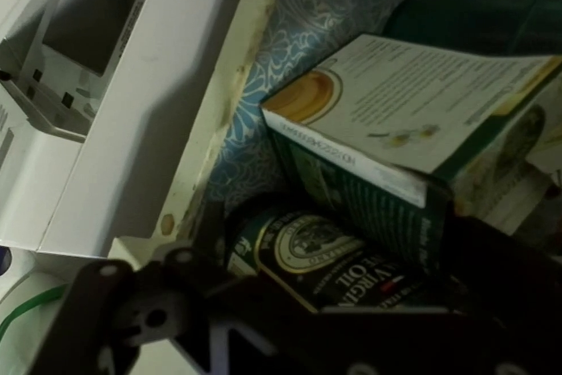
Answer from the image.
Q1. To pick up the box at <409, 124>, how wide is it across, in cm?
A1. Looks like 11.4 cm.

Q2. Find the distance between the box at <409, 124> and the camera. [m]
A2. Looks like 0.160 m.

